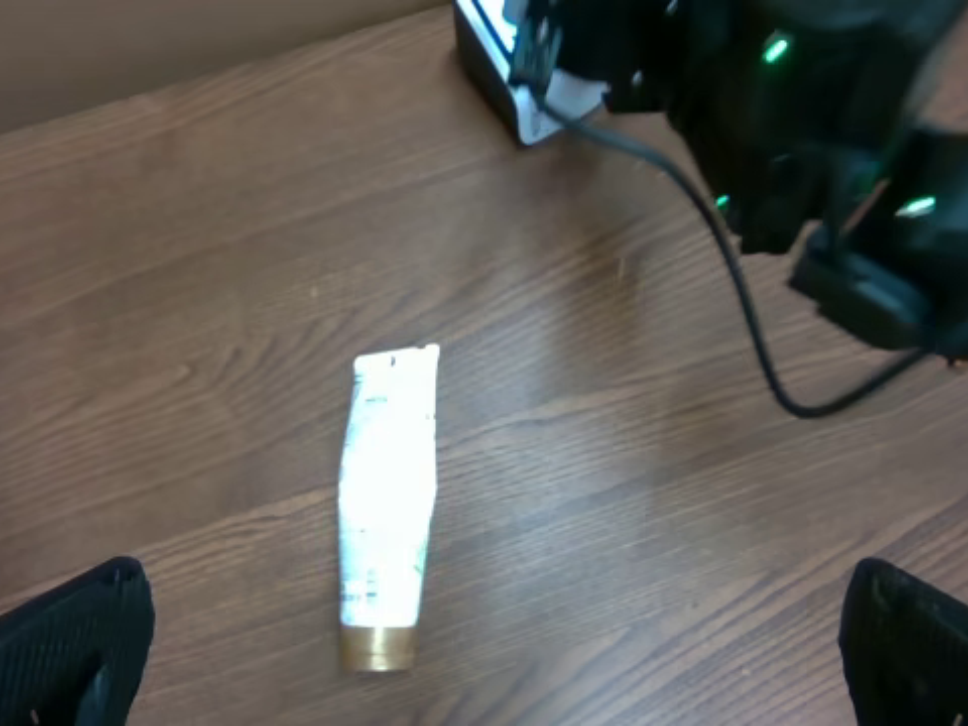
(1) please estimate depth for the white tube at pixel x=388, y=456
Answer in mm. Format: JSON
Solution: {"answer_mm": 447}
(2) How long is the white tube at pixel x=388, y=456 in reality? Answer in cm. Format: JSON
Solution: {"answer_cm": 21.3}
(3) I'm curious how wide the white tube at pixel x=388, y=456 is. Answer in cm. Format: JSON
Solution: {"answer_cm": 6.2}
